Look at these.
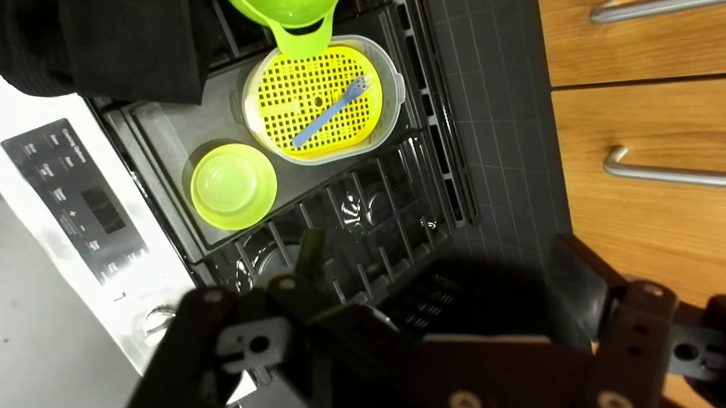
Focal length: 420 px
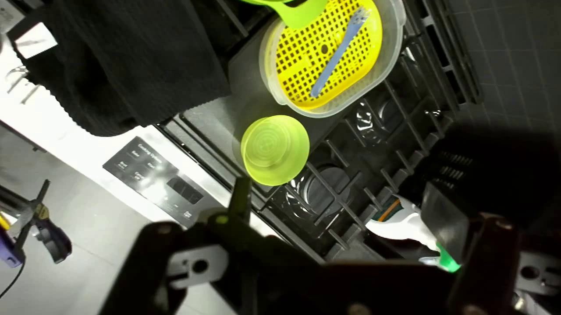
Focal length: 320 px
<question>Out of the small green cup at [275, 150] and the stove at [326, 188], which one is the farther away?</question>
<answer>Probably the stove.</answer>
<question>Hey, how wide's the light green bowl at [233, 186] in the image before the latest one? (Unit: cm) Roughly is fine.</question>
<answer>Something like 12 cm.</answer>
